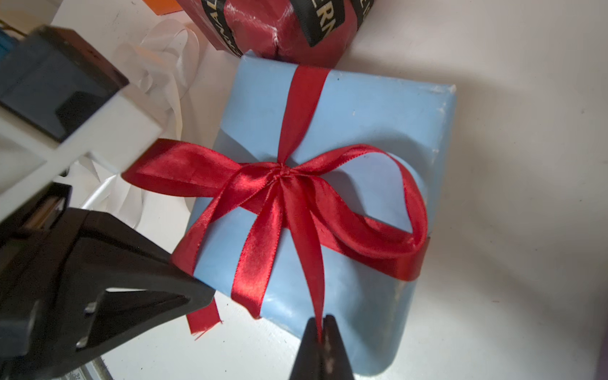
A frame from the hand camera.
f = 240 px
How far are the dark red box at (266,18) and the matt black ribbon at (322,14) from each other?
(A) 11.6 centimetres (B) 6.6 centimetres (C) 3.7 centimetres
C
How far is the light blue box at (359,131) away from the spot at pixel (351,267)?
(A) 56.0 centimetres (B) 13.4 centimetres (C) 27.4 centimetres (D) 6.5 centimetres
D
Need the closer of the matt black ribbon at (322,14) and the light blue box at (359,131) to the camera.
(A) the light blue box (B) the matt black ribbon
A
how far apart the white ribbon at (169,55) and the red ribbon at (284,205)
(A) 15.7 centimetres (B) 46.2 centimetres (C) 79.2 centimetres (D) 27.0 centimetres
D
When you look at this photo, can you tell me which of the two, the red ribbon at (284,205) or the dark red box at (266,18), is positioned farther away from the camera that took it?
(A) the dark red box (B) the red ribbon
A
